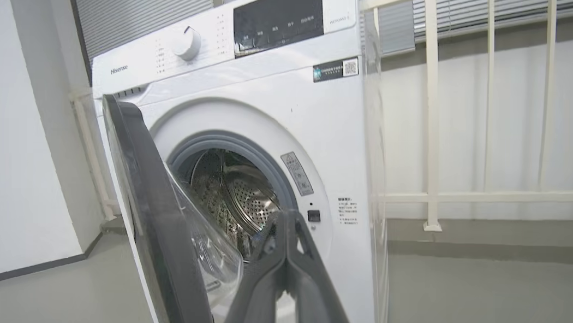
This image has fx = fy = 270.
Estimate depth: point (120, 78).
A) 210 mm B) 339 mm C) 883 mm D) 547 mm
D
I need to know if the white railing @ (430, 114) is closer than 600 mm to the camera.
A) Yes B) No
B
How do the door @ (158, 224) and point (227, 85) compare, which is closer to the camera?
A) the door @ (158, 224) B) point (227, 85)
A
